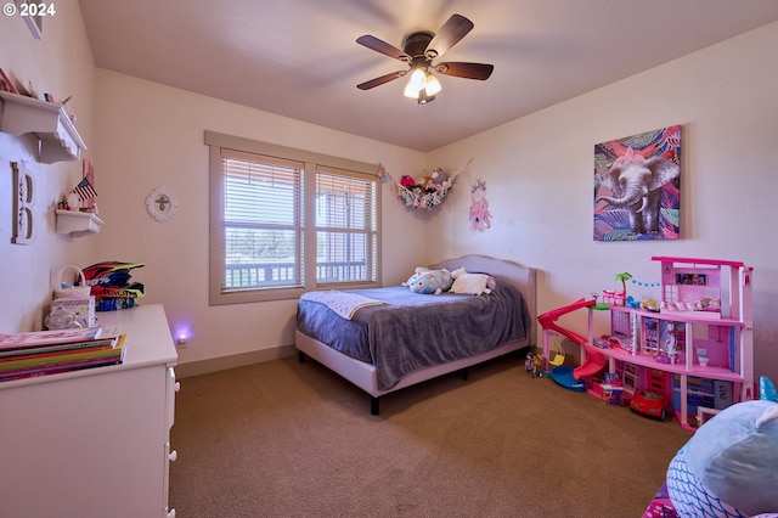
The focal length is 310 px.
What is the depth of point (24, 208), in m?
1.115
